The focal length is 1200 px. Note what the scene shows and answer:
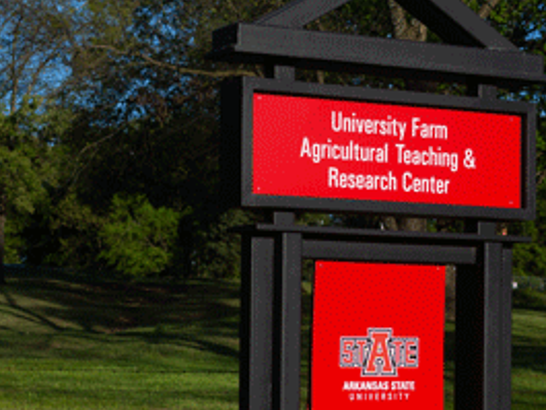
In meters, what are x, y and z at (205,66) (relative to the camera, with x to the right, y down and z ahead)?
(-1.51, -3.14, 28.17)

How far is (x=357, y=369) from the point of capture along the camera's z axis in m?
5.84

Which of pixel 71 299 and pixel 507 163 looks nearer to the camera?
pixel 507 163

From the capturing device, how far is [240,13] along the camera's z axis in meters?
22.9

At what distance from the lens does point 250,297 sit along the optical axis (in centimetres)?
567

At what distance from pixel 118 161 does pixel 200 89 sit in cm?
1363

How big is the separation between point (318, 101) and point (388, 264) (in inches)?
34.1

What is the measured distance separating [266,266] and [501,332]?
4.19 ft

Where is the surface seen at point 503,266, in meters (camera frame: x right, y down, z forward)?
(1.19, 0.32, 6.09)

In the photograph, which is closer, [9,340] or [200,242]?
[9,340]

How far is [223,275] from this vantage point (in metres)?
64.2

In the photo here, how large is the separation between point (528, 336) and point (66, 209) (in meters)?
30.8

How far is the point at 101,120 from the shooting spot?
28.2 meters

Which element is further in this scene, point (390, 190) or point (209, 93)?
point (209, 93)

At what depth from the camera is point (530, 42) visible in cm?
3163

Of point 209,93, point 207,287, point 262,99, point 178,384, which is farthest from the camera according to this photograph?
point 207,287

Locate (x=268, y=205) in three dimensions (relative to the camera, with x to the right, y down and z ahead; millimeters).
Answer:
(-15, 1, 5615)

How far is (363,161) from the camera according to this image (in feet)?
19.1

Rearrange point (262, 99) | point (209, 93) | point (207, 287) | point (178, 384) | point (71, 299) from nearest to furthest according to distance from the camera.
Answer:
point (262, 99), point (178, 384), point (209, 93), point (71, 299), point (207, 287)

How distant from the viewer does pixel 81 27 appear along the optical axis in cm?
2688

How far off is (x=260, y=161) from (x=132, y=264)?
4327cm

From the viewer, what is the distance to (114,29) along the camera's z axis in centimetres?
2868

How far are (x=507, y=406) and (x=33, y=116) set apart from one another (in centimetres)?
3738
